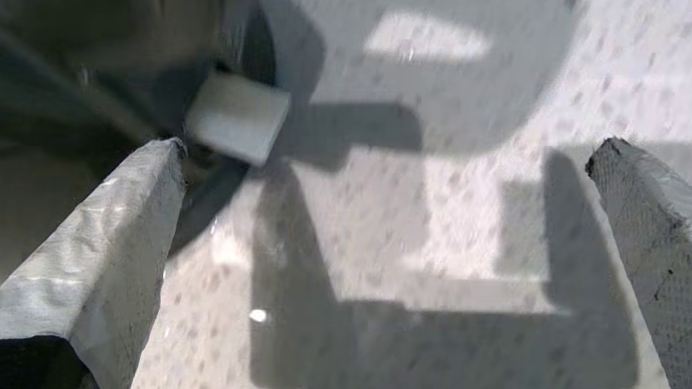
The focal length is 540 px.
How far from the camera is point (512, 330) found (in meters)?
0.15

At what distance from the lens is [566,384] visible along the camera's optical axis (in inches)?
5.51

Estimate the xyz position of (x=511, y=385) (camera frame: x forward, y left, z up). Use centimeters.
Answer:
(14.2, -4.3, -5.0)

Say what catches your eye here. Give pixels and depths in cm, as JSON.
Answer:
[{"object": "small white block", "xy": [237, 117], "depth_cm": 14.1}]

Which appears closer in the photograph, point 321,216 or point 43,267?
point 43,267

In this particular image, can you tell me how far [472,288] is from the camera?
150 mm

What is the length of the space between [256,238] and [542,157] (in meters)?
0.09

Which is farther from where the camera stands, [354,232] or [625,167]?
[354,232]

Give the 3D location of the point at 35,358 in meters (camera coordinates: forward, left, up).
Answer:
(0.071, 0.041, -0.022)

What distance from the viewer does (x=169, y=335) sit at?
162 mm

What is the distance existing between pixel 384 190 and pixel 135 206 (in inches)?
3.12

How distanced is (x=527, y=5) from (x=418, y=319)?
10.5 centimetres

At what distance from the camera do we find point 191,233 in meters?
0.17

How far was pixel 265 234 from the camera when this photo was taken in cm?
16.6

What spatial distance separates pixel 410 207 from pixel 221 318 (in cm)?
6.5

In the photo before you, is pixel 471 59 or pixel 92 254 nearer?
pixel 92 254

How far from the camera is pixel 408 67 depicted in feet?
0.57

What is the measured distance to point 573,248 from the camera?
149 millimetres
